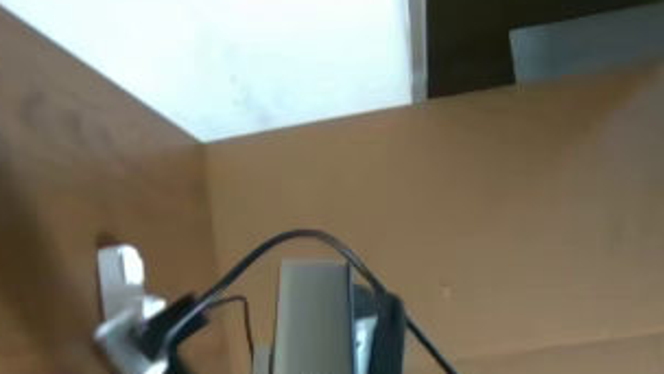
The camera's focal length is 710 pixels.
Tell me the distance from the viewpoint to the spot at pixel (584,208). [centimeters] 110.1
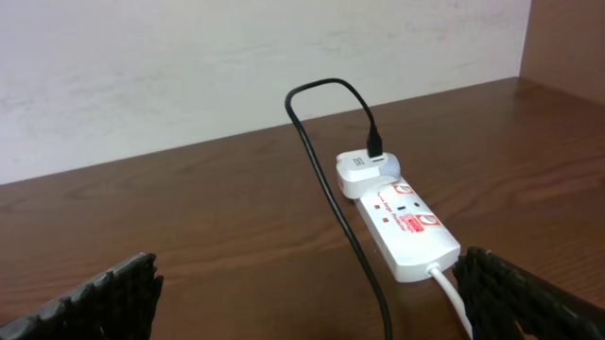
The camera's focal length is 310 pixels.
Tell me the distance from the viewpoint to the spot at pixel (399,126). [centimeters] 53.7
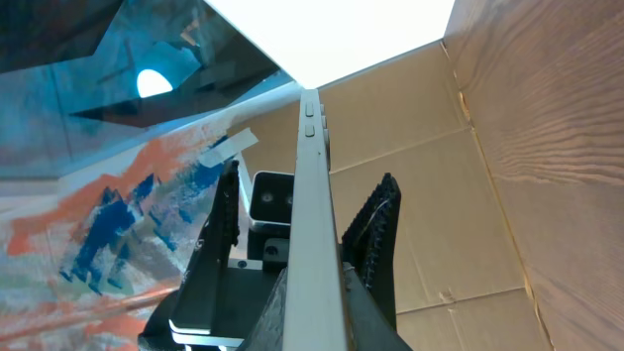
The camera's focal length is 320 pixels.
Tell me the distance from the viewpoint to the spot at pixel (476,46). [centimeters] 55.3
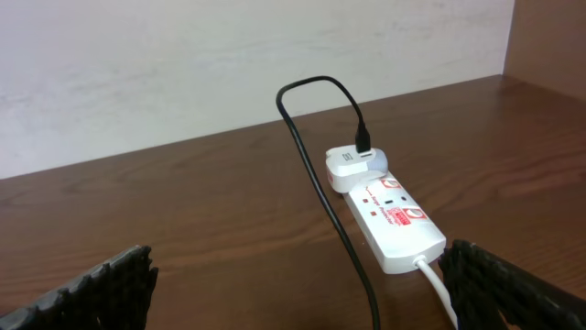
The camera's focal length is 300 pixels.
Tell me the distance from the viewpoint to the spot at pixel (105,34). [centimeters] 50.2
